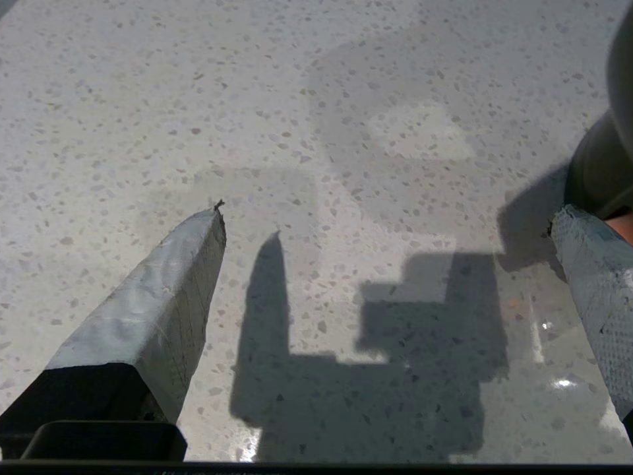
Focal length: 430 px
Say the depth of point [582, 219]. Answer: 10.5cm
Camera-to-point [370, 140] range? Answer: 19.2cm
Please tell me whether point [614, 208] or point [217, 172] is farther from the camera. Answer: Point [217, 172]
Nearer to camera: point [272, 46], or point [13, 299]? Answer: Point [13, 299]
